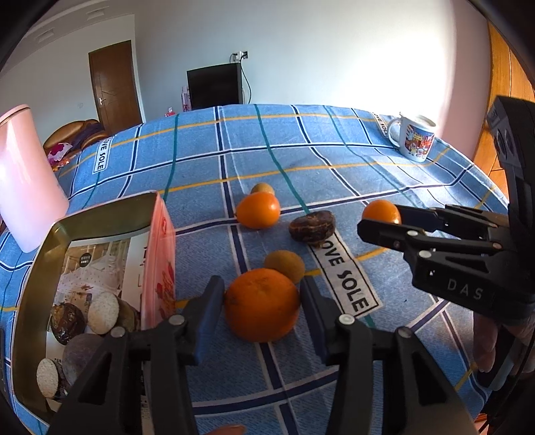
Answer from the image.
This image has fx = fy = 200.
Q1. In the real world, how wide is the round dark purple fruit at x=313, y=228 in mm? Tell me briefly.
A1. roughly 28 mm

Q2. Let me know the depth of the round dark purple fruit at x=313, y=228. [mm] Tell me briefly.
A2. About 158 mm from the camera.

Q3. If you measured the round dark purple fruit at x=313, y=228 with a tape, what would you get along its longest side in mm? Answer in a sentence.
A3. I'd put the round dark purple fruit at x=313, y=228 at 39 mm.

